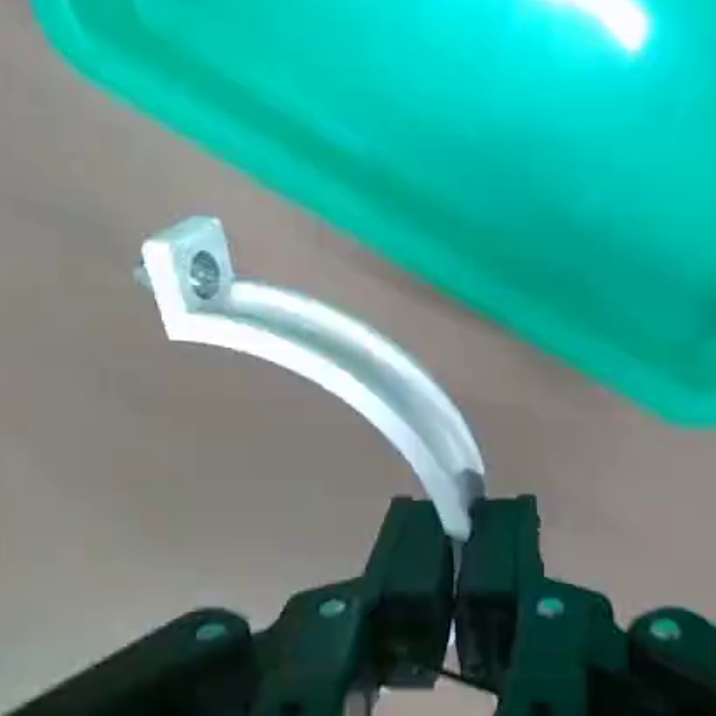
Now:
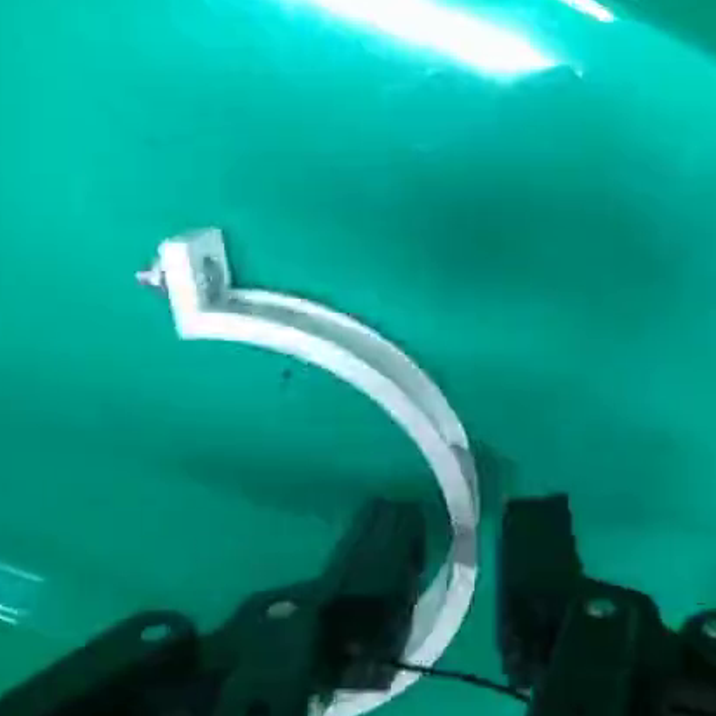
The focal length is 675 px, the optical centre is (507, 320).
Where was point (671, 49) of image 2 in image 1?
out of view
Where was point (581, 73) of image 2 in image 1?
out of view
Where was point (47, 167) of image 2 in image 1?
out of view
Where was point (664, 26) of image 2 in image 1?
out of view
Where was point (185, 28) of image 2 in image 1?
out of view
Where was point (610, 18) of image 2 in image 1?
out of view
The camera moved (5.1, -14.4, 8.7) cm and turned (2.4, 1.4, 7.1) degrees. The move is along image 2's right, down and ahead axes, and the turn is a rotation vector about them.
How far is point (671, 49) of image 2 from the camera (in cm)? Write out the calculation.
In image 1: out of view, so can't triangulate
Depth by eye ≈ 14.7 cm
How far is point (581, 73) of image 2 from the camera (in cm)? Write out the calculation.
In image 1: out of view, so can't triangulate
Depth by eye ≈ 14.9 cm
